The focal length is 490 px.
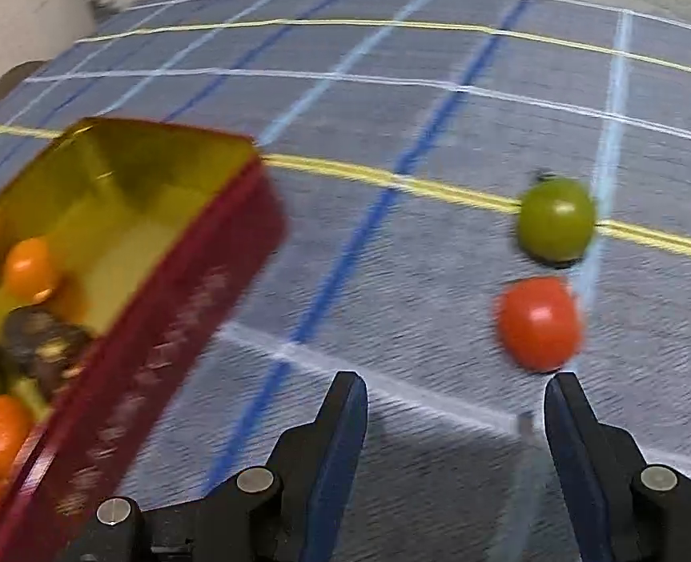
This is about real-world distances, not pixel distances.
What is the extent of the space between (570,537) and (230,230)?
0.175m

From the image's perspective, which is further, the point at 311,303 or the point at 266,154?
the point at 266,154

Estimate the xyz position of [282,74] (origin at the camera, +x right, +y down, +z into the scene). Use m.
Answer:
(-0.057, -0.164, 0.371)

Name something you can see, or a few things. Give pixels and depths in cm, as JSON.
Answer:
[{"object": "loose green tomato", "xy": [556, 218], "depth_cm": 18.4}, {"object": "loose red tomato", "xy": [538, 322], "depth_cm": 15.8}]

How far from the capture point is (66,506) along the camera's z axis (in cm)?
14.9

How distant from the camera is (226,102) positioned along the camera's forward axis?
35.7 centimetres

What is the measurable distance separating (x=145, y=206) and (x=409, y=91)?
7.44 inches

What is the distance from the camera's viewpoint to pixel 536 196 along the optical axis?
190 mm

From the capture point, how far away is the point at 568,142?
255mm

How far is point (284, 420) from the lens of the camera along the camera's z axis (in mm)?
181

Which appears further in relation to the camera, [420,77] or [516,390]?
[420,77]

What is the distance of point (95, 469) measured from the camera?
161 mm

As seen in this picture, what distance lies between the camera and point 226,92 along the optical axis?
1.213ft

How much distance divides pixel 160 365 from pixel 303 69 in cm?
27.5

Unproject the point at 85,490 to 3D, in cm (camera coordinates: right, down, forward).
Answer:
(-10.3, 7.8, 15.7)

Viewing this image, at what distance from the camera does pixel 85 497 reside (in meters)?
0.157

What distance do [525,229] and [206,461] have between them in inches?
6.29

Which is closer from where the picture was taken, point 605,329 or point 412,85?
point 605,329
